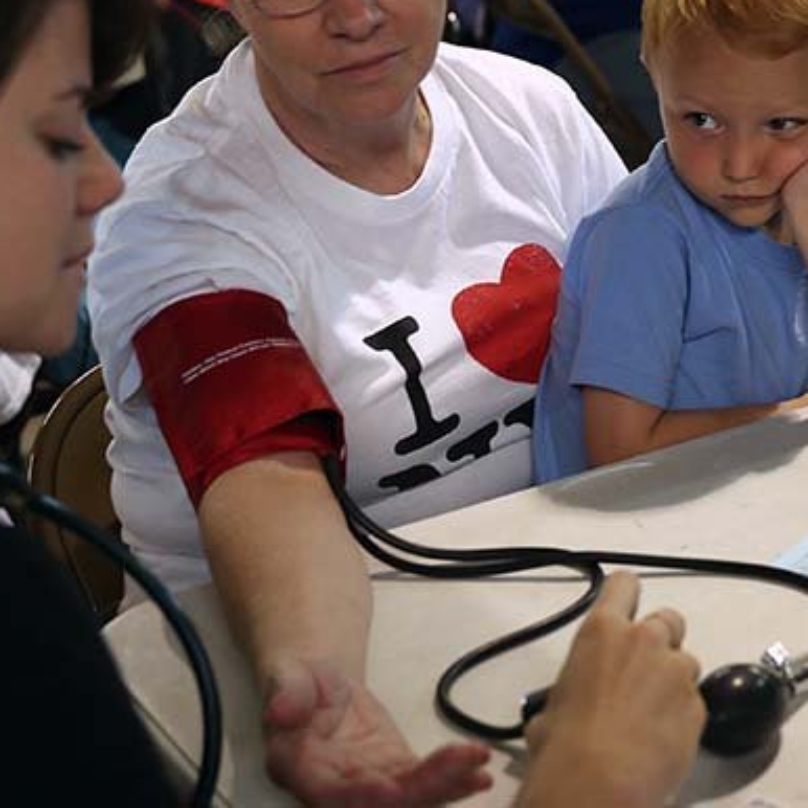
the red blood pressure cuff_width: 15 centimeters
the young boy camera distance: 207 centimeters
